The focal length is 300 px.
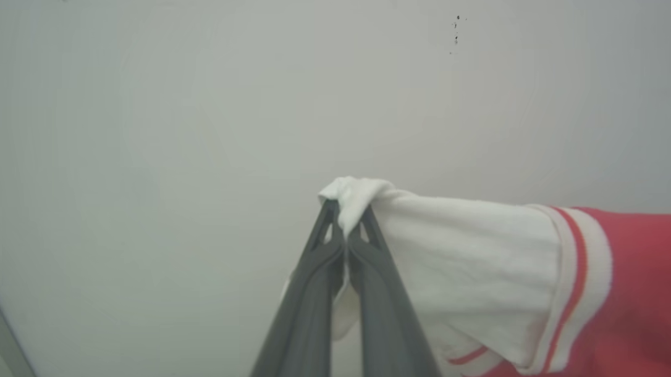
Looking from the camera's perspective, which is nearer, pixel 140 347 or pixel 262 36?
pixel 262 36

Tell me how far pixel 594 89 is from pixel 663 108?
0.400ft

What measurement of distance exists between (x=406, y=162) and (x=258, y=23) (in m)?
0.25

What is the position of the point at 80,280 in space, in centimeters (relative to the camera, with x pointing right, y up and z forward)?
(-36.3, -13.1, 44.4)

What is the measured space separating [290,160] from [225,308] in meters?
0.24

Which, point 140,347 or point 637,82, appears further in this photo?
point 140,347

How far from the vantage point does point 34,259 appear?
43.2cm

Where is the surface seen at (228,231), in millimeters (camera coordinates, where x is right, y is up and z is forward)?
(-144, -57, 422)

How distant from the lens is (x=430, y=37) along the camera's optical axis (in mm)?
375

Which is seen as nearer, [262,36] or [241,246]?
[262,36]

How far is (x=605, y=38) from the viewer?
0.37 m

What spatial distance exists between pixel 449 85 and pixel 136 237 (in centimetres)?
46.9

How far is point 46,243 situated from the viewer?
42.5 centimetres

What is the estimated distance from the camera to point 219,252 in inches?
16.98

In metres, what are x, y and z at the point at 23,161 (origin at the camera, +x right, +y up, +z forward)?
(-0.397, 0.034, 0.391)

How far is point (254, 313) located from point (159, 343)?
161 millimetres

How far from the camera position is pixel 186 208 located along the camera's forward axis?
16.26 inches

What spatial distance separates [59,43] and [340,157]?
36.1 centimetres

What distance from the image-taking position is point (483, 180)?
16.41 inches

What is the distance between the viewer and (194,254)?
1.417 feet

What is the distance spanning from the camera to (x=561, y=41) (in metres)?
0.38
